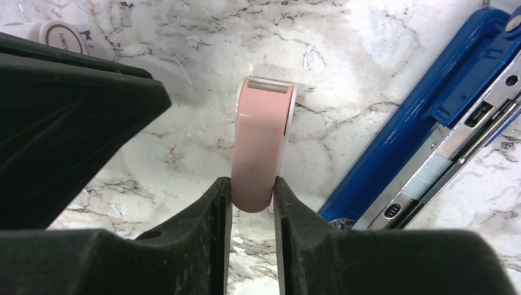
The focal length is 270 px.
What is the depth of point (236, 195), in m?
0.136
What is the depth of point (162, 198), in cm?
18.8
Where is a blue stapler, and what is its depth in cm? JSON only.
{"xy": [458, 109], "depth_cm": 10.5}
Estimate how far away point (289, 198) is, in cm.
10.6
